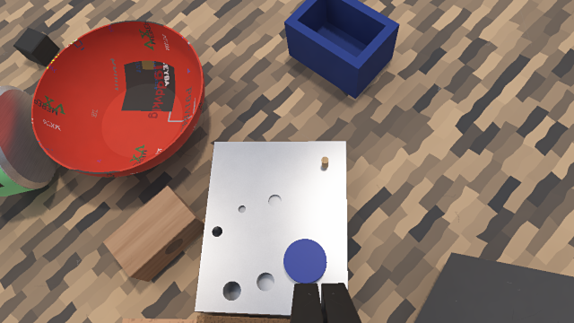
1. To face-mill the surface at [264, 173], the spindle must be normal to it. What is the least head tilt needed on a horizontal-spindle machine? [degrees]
90
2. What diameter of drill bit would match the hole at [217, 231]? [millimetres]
8
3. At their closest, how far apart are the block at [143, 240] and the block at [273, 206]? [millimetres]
6
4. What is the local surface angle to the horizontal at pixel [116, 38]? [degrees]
71
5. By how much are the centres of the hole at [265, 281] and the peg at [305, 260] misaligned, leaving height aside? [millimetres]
31
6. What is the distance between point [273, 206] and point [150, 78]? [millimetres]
179
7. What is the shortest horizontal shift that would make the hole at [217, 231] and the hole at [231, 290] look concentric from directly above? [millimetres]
44
